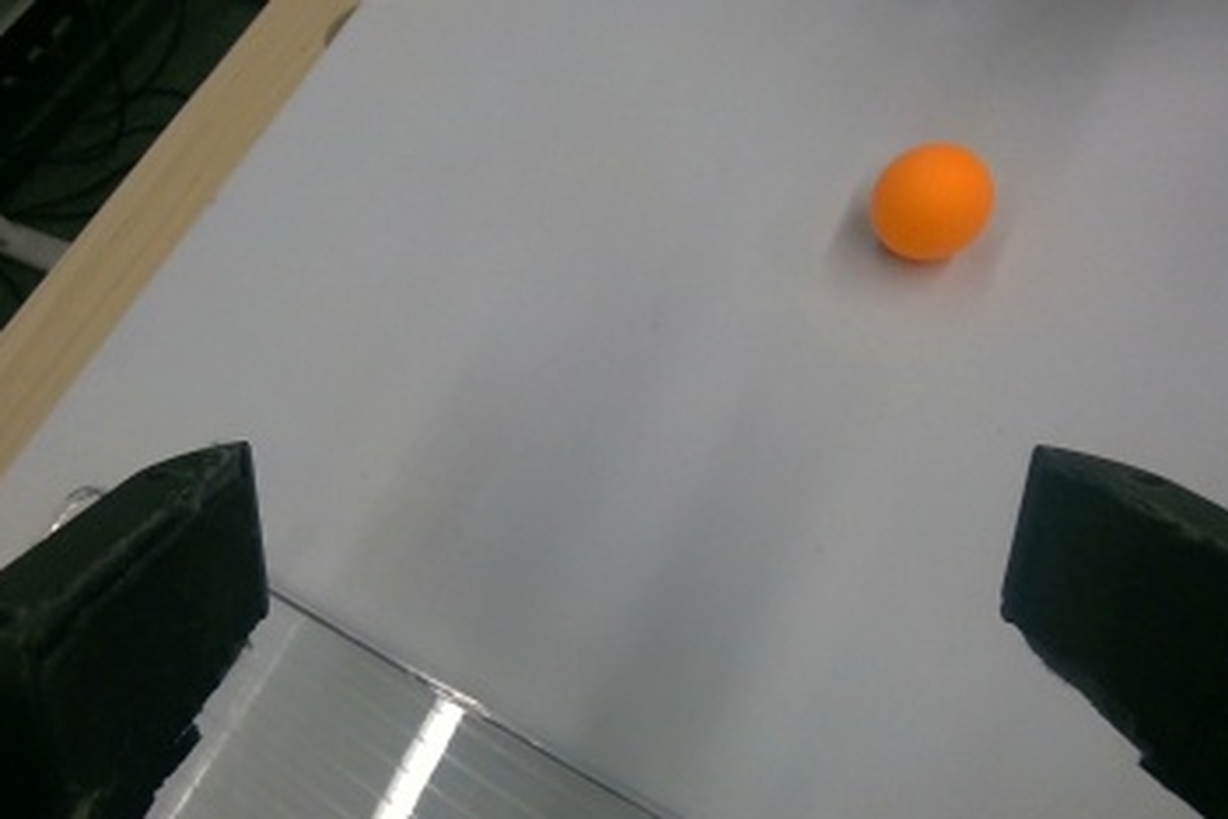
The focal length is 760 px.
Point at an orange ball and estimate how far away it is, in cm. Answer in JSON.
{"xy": [935, 187], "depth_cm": 25.7}
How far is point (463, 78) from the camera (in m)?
0.385
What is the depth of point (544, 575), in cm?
26.8
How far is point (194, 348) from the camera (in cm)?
34.8
